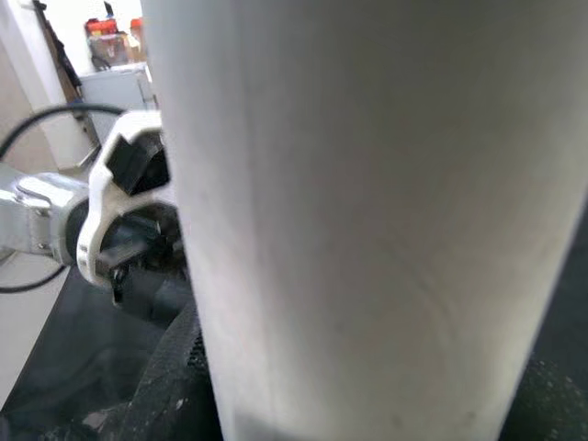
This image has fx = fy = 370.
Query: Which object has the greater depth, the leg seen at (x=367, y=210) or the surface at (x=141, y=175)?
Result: the surface at (x=141, y=175)
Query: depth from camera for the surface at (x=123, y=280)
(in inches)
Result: 8.6 inches
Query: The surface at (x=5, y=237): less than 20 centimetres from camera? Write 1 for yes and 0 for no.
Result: 0
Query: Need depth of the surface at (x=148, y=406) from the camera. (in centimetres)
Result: 6.2 centimetres
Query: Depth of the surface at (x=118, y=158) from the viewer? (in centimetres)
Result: 21.2 centimetres
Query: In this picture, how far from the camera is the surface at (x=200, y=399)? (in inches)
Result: 2.5 inches
